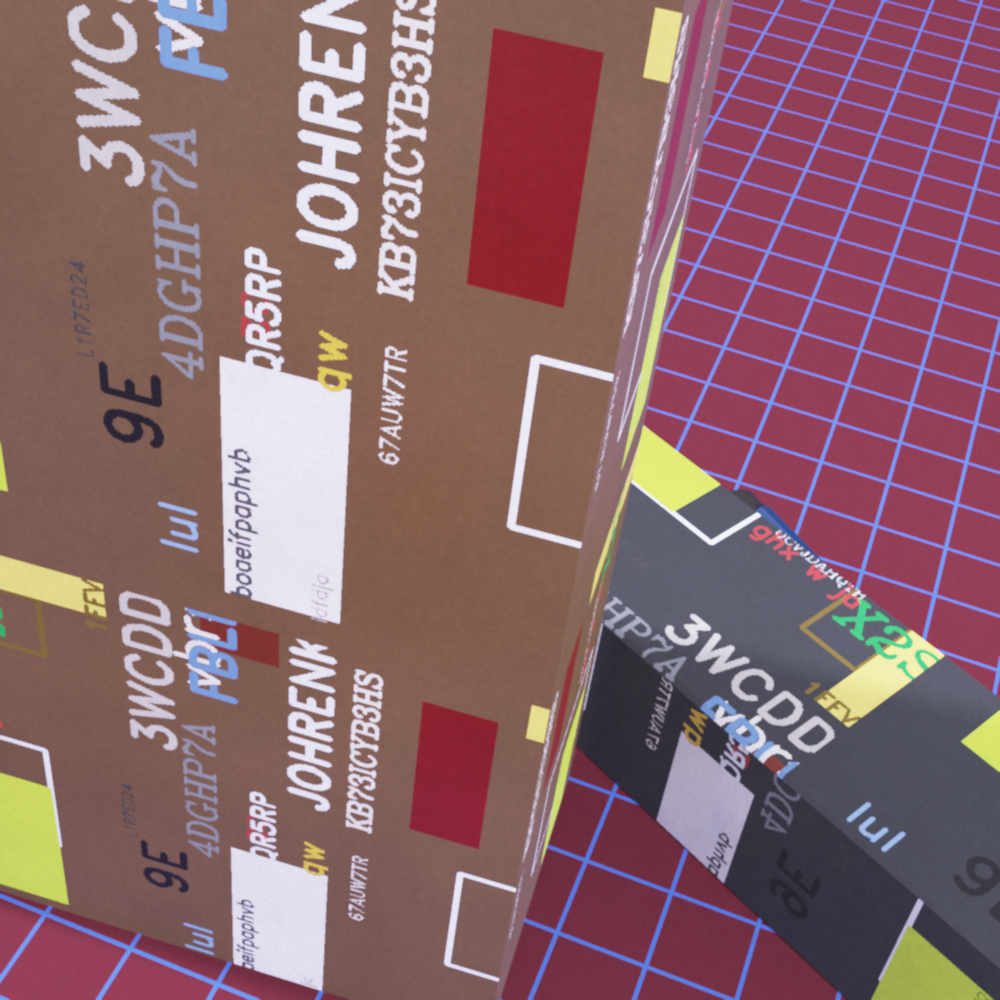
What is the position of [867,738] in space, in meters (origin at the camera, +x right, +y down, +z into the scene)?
(0.061, 0.040, 0.268)

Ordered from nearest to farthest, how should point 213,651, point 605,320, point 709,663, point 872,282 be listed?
point 605,320
point 213,651
point 709,663
point 872,282

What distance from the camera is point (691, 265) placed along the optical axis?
0.430 m

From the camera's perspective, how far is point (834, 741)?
26.6 centimetres

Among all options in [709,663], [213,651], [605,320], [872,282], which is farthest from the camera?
[872,282]

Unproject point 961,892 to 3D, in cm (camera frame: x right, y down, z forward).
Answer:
(7.1, 6.1, 24.7)

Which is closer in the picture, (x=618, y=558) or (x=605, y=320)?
(x=605, y=320)

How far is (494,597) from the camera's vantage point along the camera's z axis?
191 millimetres

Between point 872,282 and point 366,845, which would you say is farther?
point 872,282

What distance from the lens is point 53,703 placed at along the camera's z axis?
230 millimetres

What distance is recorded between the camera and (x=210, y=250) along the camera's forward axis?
16.9 centimetres

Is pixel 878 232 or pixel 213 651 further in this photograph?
pixel 878 232

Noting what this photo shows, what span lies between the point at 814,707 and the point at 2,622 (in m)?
0.133

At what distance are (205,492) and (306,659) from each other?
0.028 metres

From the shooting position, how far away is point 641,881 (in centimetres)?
28.5

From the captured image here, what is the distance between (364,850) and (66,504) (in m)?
0.069

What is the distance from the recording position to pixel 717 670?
275 mm

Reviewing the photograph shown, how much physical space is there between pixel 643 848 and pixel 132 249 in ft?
0.534

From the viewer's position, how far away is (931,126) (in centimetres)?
50.0

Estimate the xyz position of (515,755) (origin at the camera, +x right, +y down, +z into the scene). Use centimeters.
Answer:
(0.2, 3.3, 21.0)

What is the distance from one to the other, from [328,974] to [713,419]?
17.6 centimetres

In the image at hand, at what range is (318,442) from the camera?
0.600ft

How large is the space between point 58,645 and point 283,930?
0.064 meters
